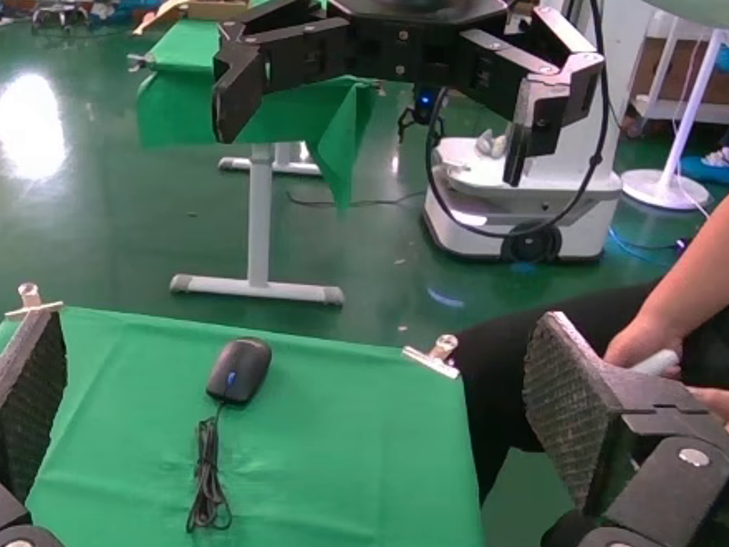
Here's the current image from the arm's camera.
Q: Tell me how far into the scene the mouse seen at <239, 370> sits, measured from the camera.
A: 0.894 m
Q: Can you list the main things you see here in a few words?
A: Mouse, green cloth, metal clips, robot grippers, person's hands, white wheeled base
Q: Check whether the distance from the camera to pixel <323, 446> is below 0.4 m. Answer yes or no.
A: no
Q: What is the Euclidean distance between the mouse seen at <239, 370> and pixel <506, 373>?
A: 0.337 m
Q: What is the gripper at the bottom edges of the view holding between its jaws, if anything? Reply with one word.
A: Nothing
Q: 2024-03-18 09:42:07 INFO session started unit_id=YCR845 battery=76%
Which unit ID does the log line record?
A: The log line records the unit ID YCR845.
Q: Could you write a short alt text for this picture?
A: A corded computer mouse lies on a cloth-covered table in front of robot grippers, with a seated person to the right.
